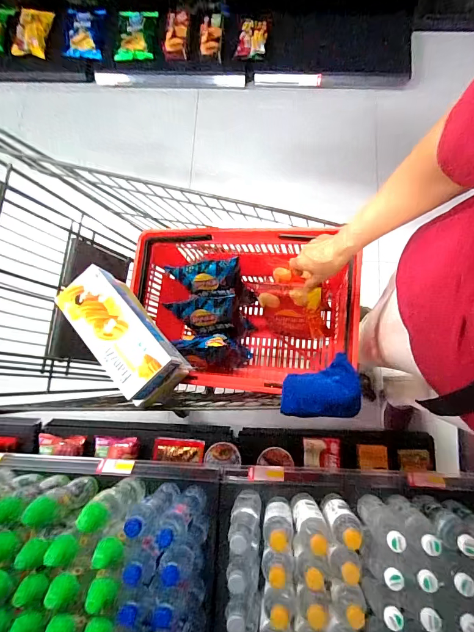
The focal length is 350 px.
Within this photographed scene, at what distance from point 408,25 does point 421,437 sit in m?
1.68

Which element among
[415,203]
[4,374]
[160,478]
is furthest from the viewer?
[160,478]

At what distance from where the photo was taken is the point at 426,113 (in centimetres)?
152.1

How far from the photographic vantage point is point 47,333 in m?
0.73

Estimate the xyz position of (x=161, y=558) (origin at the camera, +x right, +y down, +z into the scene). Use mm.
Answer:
(-149, 495, 724)

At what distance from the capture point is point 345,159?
1560 mm

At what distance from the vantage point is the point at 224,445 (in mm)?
1154

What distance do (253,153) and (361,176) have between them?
1.640 ft

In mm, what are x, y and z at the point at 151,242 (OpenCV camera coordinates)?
(-185, -161, 803)

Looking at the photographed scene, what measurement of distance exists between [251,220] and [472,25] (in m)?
1.71

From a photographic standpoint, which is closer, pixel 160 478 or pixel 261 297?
pixel 261 297

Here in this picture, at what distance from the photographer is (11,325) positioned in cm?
68.0

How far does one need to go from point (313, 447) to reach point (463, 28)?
193.9cm

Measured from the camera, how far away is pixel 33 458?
3.253 feet

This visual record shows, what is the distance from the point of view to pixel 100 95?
1574 mm

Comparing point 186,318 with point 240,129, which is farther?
point 240,129

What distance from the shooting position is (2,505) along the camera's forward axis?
0.75 meters

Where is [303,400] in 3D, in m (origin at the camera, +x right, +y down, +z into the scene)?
(0.125, 0.156, 0.633)

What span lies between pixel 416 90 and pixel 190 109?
39.62 inches

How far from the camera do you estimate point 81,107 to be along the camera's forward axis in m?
1.61

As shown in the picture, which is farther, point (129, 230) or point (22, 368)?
point (129, 230)

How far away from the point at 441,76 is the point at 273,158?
859mm

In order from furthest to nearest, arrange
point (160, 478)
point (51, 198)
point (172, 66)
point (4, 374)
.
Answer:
1. point (172, 66)
2. point (160, 478)
3. point (51, 198)
4. point (4, 374)
